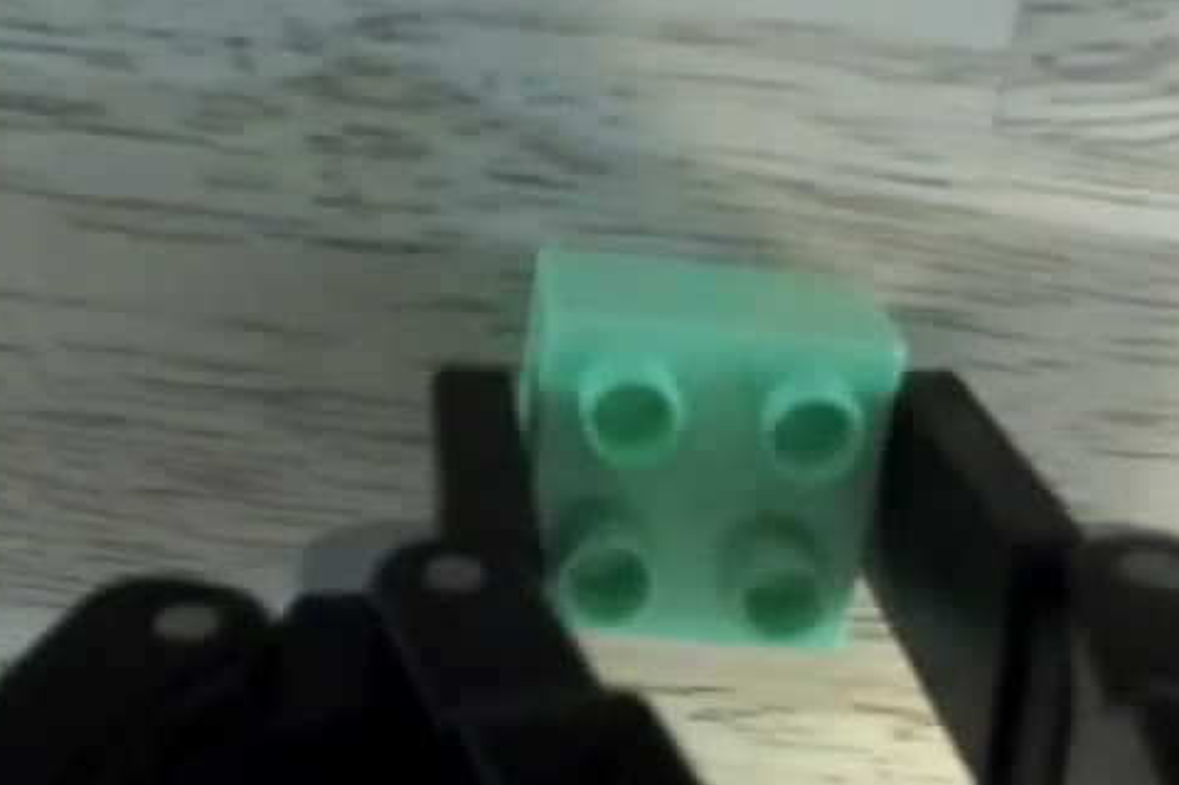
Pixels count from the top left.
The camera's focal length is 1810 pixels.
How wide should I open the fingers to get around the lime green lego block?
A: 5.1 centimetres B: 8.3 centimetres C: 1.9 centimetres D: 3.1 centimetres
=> D
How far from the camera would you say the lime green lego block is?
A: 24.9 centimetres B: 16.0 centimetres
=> B
